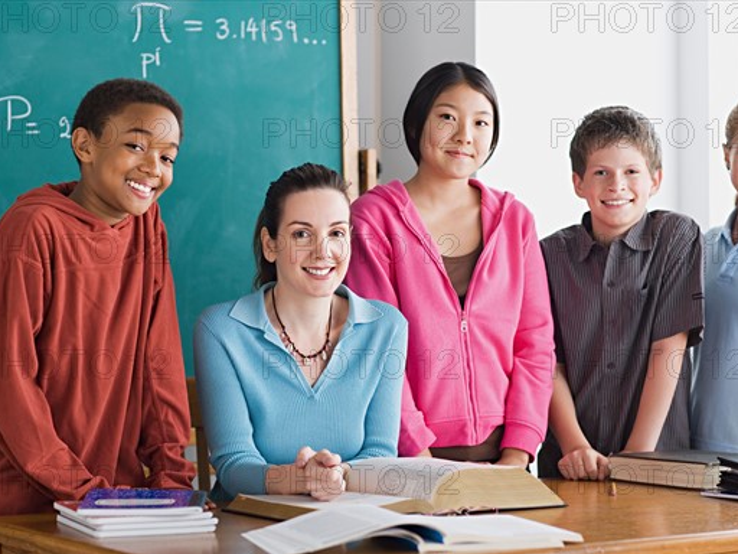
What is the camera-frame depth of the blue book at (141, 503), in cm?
283.1
